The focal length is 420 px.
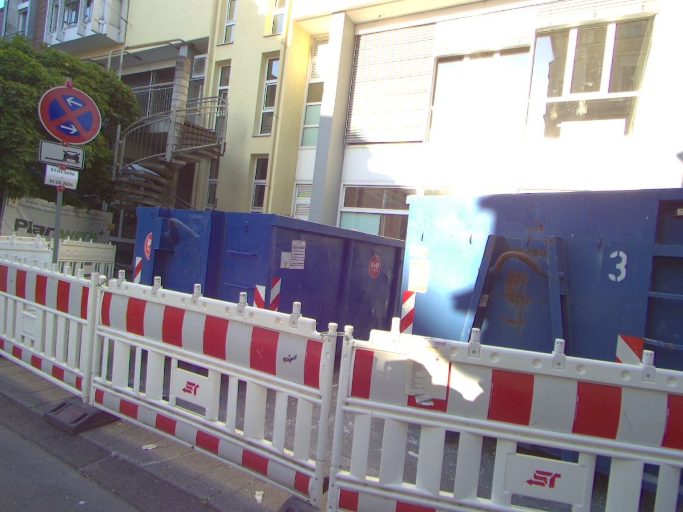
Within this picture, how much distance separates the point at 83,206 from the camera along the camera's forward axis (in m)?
10.4

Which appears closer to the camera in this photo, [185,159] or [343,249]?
[343,249]

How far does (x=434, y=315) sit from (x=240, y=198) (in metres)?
9.62

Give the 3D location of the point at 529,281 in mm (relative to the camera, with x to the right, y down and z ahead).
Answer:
(1480, 195, 3282)

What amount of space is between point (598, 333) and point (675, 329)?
0.45 metres

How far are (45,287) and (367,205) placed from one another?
411 inches

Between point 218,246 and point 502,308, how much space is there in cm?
280

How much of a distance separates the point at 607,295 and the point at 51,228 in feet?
36.1

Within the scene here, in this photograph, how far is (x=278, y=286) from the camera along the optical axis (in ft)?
13.6

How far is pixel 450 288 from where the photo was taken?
3.75m

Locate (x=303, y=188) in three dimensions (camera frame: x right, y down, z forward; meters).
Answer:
(-1.12, -1.91, 12.59)

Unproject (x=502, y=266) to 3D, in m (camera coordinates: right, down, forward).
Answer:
(1.24, 0.08, 3.24)

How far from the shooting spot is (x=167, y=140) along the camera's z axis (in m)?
10.7

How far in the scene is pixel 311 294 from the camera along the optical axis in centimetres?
457

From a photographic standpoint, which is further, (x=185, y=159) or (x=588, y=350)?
(x=185, y=159)

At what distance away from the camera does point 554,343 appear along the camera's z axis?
10.2ft

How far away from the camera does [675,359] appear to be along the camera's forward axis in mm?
2741

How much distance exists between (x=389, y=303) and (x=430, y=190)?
5421 mm

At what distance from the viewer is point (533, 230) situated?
3.32m

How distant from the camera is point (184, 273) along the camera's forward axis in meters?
4.77

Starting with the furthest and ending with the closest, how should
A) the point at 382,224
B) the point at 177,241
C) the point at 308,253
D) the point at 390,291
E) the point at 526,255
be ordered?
the point at 382,224, the point at 390,291, the point at 177,241, the point at 308,253, the point at 526,255

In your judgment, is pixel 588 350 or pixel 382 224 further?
pixel 382 224

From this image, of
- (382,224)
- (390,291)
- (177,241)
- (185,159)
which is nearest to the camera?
(177,241)
